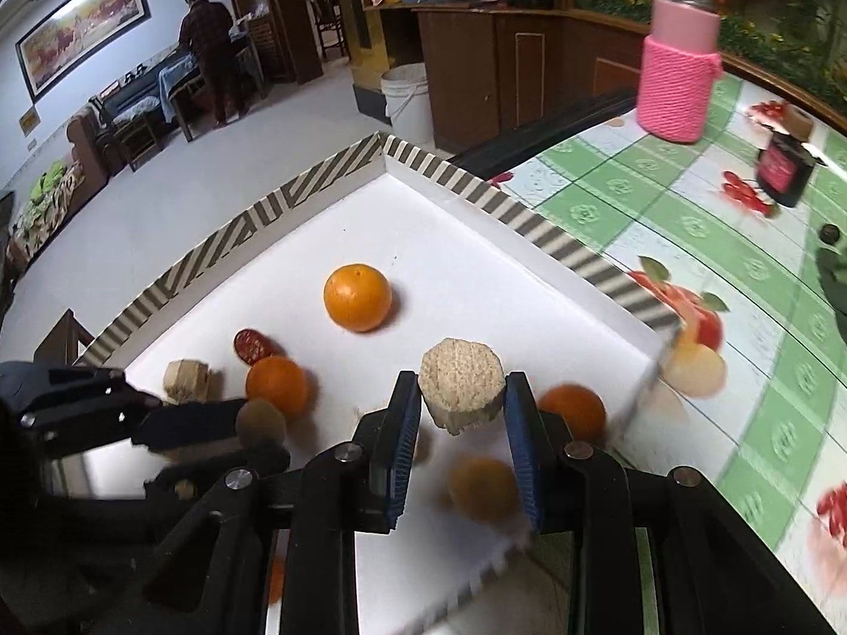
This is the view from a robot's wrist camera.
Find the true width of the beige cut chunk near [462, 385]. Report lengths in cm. 2.7 centimeters
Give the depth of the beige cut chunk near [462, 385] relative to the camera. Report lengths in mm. 113 millimeters
